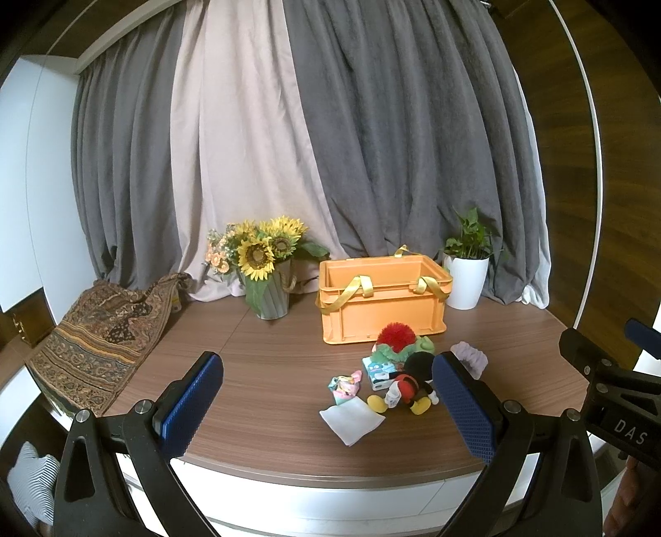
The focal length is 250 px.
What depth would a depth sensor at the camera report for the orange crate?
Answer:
20.5 in
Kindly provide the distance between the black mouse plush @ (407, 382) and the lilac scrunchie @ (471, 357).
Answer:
5.4 in
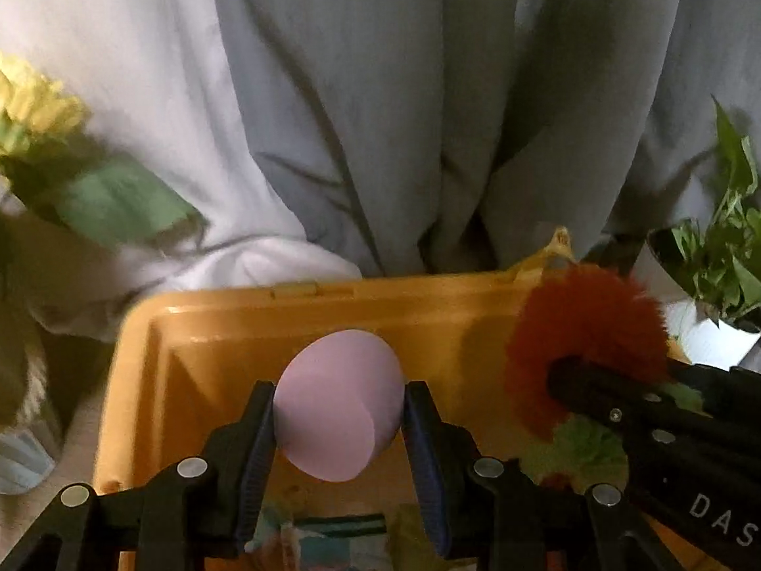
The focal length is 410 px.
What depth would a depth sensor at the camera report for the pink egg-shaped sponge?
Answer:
3.9 in
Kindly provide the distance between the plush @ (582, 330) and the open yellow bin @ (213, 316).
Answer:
6.2 in
